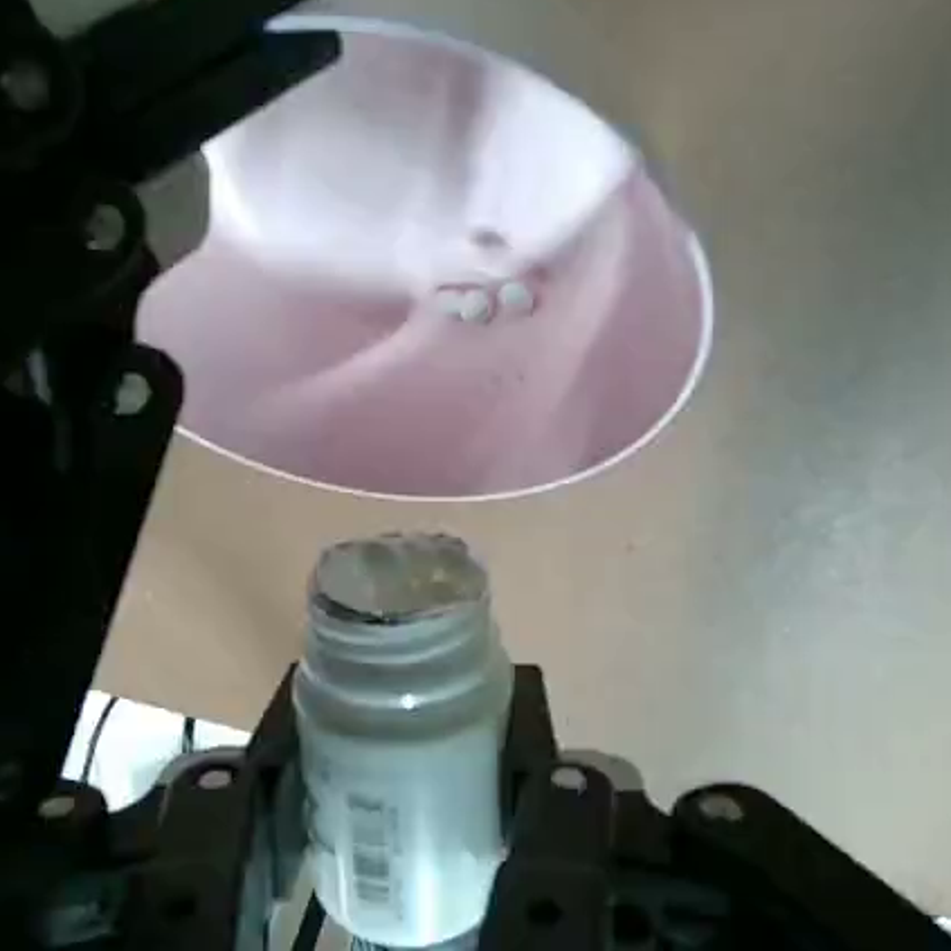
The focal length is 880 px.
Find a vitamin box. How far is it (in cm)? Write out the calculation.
Position in the image: (403, 738)
Edge pixels: (300, 741), (504, 741)
Size in pixels = 504 - 300 = 204 px
Real size ~ 2.8 cm
Depth = focal length * real size / size in pixels = 880 * 2.8 / 204 = 12.1 cm
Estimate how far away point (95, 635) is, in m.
0.108
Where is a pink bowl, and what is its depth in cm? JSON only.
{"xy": [428, 275], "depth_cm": 22.3}
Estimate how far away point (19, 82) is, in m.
0.092
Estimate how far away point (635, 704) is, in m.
0.441
